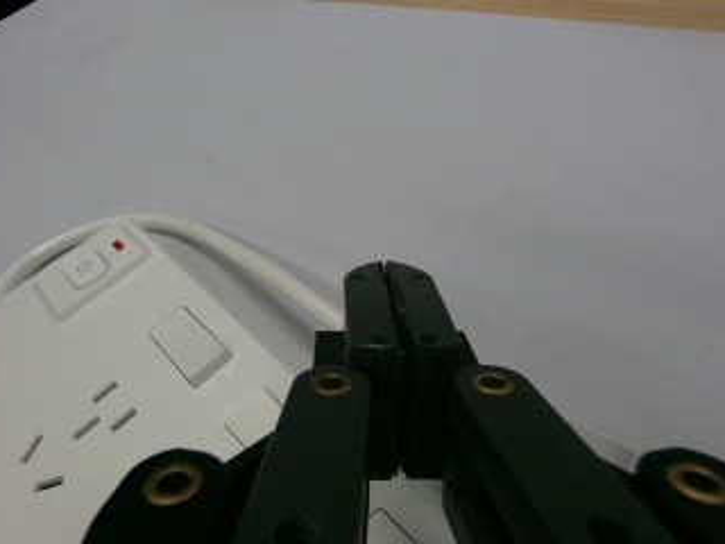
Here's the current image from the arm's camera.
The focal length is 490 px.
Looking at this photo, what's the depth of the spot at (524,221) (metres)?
~0.190 metres
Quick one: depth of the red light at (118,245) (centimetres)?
~17.7 centimetres
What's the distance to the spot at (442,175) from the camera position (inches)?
~8.4 inches
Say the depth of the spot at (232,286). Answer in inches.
~7.6 inches
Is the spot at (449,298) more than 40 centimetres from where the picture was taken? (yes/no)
No
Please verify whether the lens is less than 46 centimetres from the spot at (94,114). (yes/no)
Yes
